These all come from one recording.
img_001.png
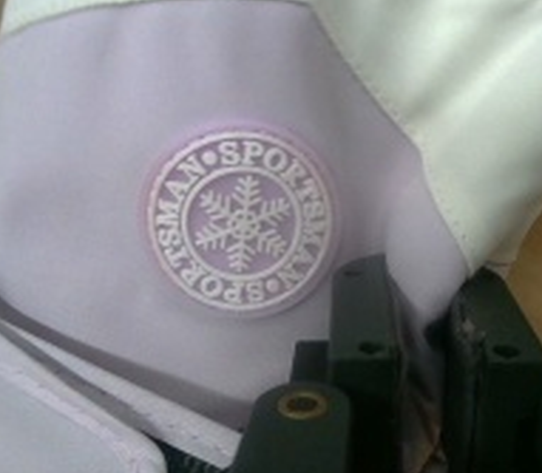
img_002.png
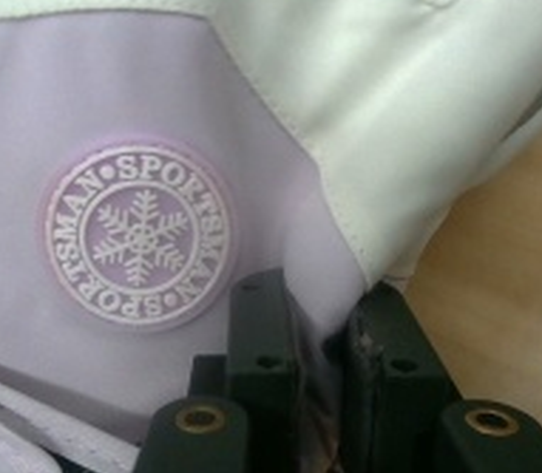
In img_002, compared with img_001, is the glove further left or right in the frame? Left.
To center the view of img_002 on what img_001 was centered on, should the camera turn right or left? Left.
